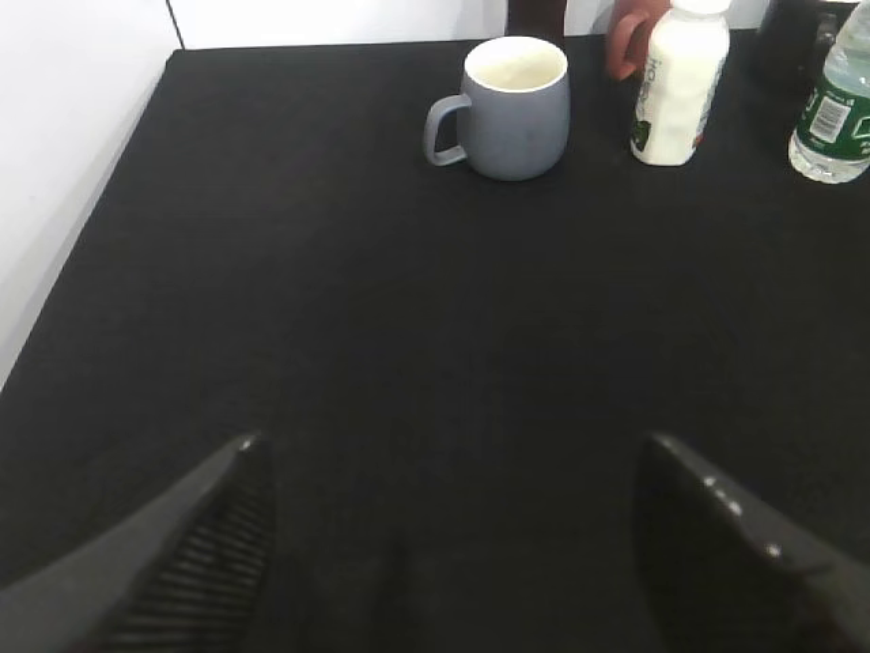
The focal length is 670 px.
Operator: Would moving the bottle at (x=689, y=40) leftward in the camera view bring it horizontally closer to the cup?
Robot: yes
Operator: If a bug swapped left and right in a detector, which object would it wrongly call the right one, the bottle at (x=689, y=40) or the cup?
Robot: the cup
